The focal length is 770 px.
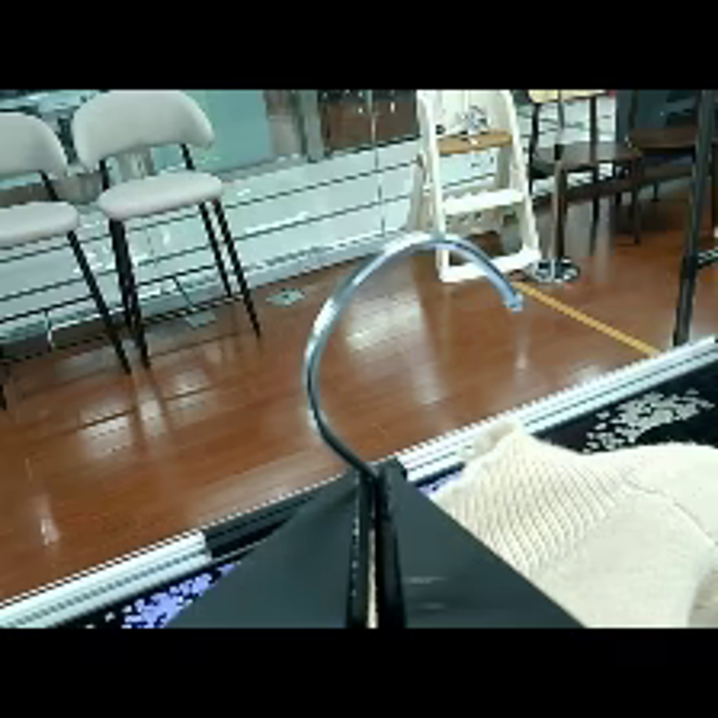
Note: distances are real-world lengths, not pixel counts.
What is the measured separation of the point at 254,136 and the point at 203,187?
101.7 cm

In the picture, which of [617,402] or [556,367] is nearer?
[617,402]

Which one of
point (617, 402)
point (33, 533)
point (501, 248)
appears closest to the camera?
point (617, 402)

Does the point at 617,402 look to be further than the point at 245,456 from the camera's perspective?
No

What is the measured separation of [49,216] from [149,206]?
1.023ft

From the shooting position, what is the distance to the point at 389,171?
3587 mm

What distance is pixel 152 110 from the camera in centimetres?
262.0

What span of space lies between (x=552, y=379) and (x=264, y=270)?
4.816ft

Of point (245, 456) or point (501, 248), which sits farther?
point (501, 248)

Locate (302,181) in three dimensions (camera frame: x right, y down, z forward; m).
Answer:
(-0.190, -0.857, 3.462)

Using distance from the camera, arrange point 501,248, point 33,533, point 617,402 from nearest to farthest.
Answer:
point 617,402, point 33,533, point 501,248

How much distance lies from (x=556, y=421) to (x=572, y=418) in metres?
0.028

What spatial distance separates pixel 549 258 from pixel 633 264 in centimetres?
34.1

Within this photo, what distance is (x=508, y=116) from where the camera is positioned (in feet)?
10.202

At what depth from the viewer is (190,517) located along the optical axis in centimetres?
195.2

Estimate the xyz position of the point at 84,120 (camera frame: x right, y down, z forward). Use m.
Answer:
(-0.861, -0.831, 2.540)

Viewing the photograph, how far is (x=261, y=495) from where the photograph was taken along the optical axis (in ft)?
6.589

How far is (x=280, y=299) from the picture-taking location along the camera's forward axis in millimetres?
3128

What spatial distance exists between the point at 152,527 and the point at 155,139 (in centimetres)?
140.6

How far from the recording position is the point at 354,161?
11.629ft

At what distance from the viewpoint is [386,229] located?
3589 mm

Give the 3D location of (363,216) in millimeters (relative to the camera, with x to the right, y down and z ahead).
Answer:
(87, -716, 3552)

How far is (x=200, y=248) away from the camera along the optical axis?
10.507 ft
